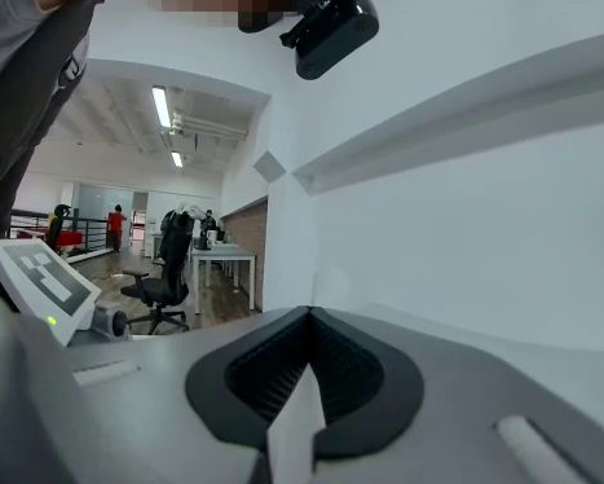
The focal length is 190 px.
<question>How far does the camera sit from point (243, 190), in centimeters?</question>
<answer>roughly 305.4 centimeters</answer>
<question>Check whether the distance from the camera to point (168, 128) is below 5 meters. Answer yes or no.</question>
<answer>yes</answer>
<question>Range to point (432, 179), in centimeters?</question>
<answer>roughly 58.8 centimeters</answer>
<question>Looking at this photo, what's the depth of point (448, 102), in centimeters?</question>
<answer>roughly 41.1 centimeters</answer>
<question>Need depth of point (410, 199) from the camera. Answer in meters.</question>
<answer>roughly 0.678 meters</answer>
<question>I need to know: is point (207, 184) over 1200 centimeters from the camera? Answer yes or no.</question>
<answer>no</answer>
